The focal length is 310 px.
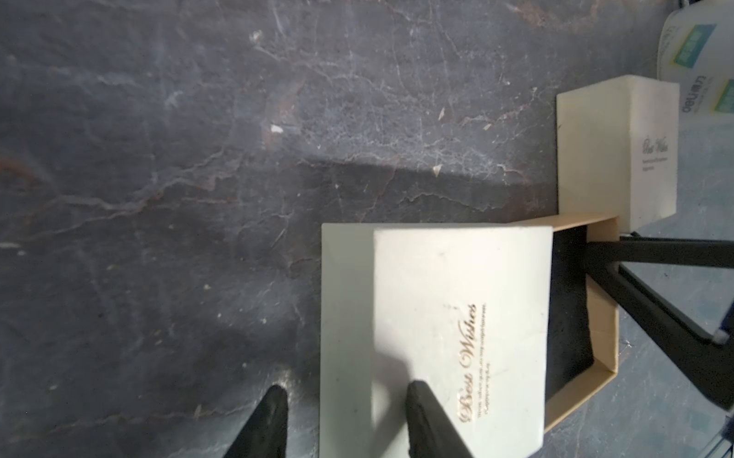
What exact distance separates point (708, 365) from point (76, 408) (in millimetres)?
231

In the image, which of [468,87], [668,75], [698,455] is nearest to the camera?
[468,87]

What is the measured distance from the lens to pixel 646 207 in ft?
0.63

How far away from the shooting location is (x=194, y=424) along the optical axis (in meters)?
0.09

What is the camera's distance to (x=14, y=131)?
68 mm

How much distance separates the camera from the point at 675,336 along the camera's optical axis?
15.3 cm

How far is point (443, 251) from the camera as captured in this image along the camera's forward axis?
0.10 m

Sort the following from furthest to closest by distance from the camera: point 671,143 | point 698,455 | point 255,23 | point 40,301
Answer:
1. point 698,455
2. point 671,143
3. point 255,23
4. point 40,301

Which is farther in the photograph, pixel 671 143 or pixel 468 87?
pixel 671 143

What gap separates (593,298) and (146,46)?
0.24 meters

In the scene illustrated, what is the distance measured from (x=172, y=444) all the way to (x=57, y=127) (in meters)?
0.09

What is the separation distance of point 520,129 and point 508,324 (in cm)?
11.0

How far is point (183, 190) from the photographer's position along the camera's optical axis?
8.9 cm

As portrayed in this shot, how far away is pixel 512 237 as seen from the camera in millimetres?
121

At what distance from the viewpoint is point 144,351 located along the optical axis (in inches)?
3.35

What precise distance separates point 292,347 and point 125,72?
9.5 centimetres

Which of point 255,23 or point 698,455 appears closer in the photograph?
point 255,23

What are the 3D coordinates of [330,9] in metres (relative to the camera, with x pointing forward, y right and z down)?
(0.113, -0.014, -0.076)

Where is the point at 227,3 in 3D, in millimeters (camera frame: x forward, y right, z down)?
(93, -44, -66)

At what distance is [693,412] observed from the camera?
1.354 feet

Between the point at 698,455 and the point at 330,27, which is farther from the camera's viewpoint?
the point at 698,455

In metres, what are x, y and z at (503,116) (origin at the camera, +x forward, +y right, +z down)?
(0.172, 0.073, -0.057)

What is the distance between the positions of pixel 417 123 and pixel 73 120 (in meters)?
0.12
